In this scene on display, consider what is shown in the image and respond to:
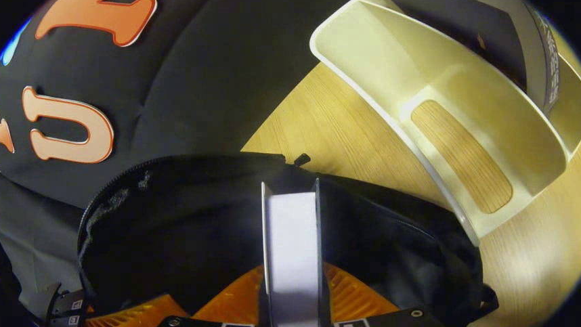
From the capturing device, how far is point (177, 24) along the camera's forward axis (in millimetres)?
264

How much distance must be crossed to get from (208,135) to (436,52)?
1.745 ft

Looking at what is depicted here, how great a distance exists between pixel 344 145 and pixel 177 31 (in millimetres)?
375

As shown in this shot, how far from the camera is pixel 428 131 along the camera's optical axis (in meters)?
0.231

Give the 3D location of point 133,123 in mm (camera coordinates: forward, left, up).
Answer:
(399, 363, 112)

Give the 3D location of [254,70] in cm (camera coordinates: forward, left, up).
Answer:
(42.6, 7.6, 23.1)

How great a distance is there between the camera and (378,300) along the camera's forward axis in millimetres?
79

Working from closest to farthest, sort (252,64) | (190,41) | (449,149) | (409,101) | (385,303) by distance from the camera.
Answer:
(385,303) → (449,149) → (409,101) → (190,41) → (252,64)

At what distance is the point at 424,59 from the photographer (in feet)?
0.679

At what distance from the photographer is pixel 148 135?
17.72 inches

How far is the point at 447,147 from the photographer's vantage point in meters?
0.208

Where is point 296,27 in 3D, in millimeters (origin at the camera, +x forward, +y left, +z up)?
(361, -14, 316)

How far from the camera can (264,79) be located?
0.460 m

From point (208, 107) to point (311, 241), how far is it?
45.2 cm

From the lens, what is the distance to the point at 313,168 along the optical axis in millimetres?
387

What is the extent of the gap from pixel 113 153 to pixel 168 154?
6.59 inches

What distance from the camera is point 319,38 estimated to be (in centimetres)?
17.2

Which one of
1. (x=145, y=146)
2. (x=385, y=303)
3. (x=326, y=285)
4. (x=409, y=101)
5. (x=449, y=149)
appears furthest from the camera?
(x=145, y=146)

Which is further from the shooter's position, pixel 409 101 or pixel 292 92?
pixel 292 92

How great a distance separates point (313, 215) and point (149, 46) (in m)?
0.413

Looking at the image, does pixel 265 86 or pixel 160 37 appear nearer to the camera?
pixel 160 37

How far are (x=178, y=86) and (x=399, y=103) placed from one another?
0.410 meters

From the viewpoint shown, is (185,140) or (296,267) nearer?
(296,267)
